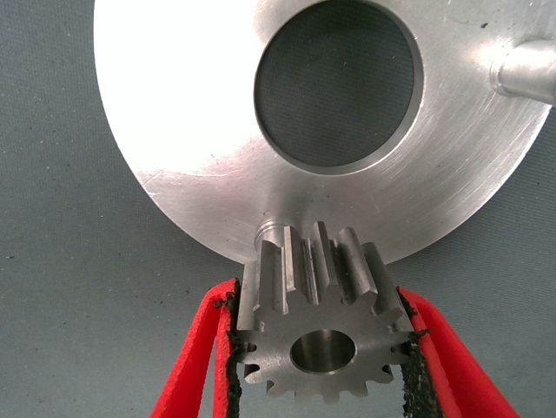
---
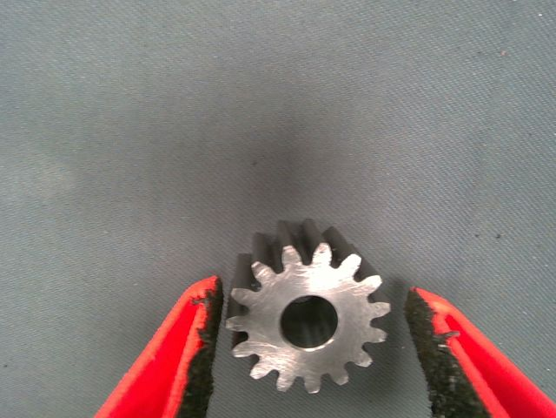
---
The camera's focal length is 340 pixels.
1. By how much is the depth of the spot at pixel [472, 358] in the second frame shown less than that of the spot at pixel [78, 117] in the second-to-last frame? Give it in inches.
1.2
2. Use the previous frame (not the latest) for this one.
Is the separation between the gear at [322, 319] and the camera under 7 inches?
yes
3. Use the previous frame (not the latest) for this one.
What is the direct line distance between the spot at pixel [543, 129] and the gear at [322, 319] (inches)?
4.1
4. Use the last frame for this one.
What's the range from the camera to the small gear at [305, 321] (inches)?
3.6
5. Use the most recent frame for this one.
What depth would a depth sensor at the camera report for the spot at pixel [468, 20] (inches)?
3.7
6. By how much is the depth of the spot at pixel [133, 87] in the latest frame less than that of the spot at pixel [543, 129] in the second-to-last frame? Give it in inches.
0.9
